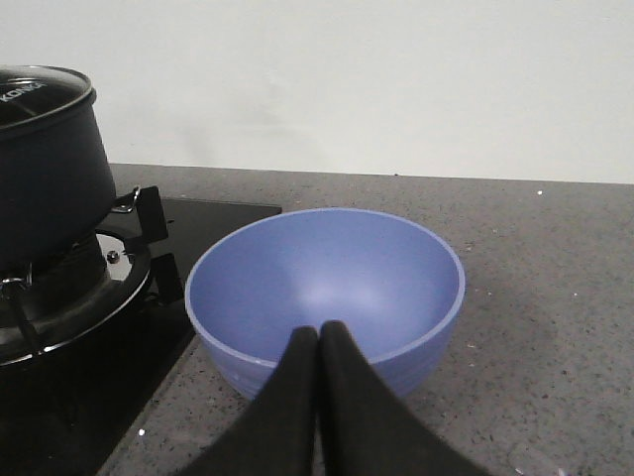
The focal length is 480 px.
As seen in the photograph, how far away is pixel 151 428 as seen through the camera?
0.880 ft

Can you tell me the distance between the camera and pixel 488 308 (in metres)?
0.34

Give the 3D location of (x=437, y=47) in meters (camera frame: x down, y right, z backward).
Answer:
(-0.176, 0.114, -0.476)

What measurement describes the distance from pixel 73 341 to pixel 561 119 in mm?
464

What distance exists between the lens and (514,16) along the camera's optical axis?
0.45m

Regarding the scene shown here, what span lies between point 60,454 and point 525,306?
29.6cm

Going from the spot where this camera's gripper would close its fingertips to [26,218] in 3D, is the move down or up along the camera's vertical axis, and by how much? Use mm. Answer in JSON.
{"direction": "up", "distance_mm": 37}

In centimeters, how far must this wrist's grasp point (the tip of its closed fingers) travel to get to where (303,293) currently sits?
21.9

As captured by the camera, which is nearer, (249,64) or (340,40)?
(340,40)

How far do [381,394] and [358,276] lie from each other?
0.25 meters

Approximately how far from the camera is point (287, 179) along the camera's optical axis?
560 millimetres

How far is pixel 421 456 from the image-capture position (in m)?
0.06

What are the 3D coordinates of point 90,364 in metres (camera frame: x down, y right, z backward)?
(0.087, -0.146, -0.310)

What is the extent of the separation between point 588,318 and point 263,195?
1.078 feet

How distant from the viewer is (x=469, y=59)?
475mm

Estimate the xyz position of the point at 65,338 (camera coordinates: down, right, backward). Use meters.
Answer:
(0.073, -0.167, -0.321)

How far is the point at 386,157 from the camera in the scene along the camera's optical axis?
54.4 cm

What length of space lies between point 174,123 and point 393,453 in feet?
1.92

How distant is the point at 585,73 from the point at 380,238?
28.7cm

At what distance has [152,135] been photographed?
612 millimetres

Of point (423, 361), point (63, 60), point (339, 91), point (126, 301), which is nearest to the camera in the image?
point (423, 361)

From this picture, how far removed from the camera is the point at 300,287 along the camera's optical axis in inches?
13.25

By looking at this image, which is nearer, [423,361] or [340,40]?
[423,361]

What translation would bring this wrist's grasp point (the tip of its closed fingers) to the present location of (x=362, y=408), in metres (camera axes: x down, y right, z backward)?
(-0.003, 0.006, 0.040)

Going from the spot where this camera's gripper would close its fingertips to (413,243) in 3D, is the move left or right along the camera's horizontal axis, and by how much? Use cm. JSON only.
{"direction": "right", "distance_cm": 5.8}

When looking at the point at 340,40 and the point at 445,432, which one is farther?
the point at 340,40

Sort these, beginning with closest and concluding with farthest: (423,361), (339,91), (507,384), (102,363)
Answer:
(423,361)
(507,384)
(102,363)
(339,91)
